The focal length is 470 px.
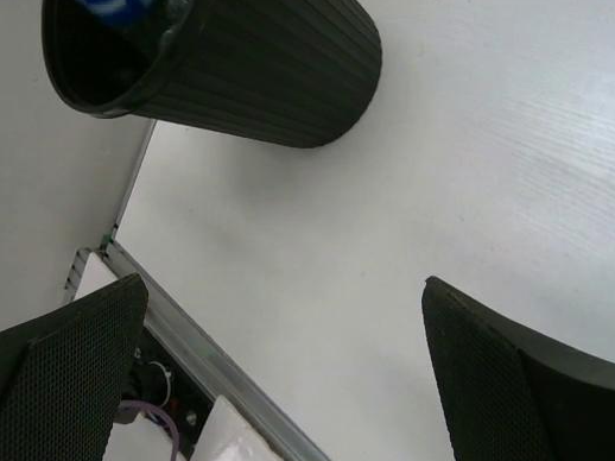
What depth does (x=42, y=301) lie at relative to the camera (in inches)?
33.82

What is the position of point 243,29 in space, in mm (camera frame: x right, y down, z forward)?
(-46, -146, 335)

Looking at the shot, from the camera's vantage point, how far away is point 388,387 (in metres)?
0.49

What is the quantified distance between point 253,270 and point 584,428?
0.56 metres

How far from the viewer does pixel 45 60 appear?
1.453 ft

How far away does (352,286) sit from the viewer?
52.3 centimetres

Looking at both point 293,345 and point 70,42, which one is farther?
point 293,345

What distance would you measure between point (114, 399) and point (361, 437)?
434mm

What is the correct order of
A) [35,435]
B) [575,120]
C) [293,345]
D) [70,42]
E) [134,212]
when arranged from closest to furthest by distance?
[35,435]
[575,120]
[70,42]
[293,345]
[134,212]

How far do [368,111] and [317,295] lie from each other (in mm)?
220

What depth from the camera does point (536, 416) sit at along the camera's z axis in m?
0.08

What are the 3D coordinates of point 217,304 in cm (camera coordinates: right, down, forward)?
(-12.5, 10.3, 64.8)

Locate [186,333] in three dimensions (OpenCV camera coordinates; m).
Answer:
(-0.178, 0.152, 0.686)

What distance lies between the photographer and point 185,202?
70.1 cm

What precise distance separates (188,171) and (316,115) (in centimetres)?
30.2

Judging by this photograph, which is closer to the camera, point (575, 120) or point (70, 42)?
point (575, 120)

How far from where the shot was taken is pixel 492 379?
0.10 metres

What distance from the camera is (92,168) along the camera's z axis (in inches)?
31.81

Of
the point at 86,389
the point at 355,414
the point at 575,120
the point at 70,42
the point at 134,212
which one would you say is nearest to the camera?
the point at 86,389

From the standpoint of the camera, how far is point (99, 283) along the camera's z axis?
818mm

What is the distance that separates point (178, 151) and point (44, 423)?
2.184 ft

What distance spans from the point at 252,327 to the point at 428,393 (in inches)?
9.54

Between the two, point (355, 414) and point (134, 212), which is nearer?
point (355, 414)
